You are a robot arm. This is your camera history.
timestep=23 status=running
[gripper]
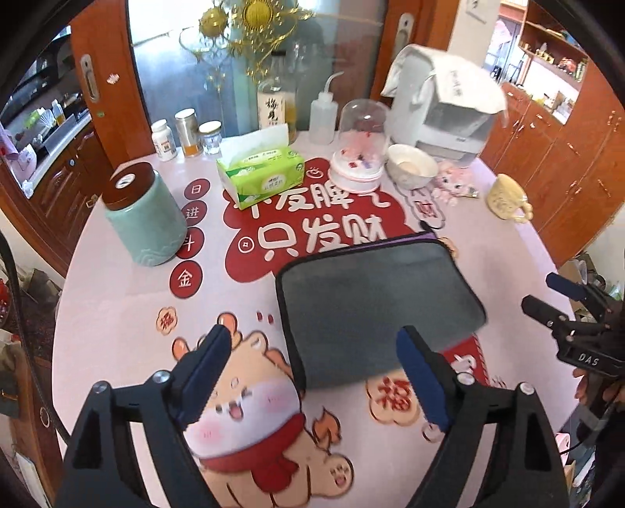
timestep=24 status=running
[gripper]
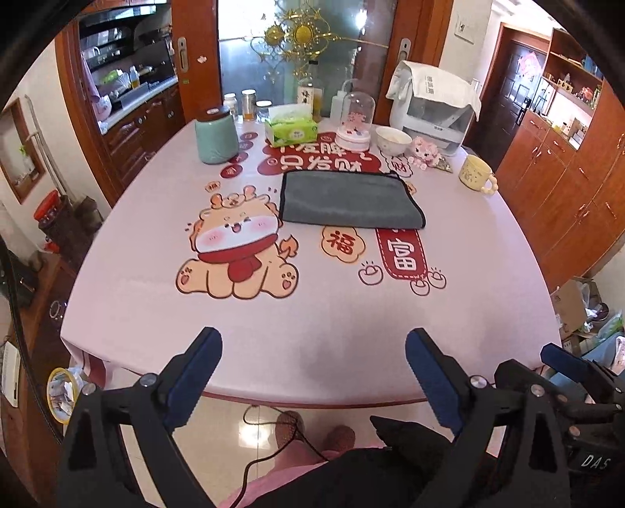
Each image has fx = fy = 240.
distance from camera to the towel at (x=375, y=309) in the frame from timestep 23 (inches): 12.1
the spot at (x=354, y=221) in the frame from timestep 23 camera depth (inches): 15.9
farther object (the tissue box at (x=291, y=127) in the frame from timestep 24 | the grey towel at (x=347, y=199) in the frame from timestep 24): tissue box
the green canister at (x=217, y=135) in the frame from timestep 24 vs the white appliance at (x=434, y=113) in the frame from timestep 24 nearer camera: green canister
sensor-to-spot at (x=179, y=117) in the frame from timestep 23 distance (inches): 15.7
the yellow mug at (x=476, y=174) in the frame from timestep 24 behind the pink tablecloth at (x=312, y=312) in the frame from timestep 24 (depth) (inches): 7.8
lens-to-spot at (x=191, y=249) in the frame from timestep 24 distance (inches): 15.8
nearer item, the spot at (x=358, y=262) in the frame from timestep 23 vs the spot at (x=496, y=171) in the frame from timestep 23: spot at (x=358, y=262) in the frame from timestep 23
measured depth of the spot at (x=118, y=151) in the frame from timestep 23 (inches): 18.5
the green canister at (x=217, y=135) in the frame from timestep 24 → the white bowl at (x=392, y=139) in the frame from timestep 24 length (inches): 19.7
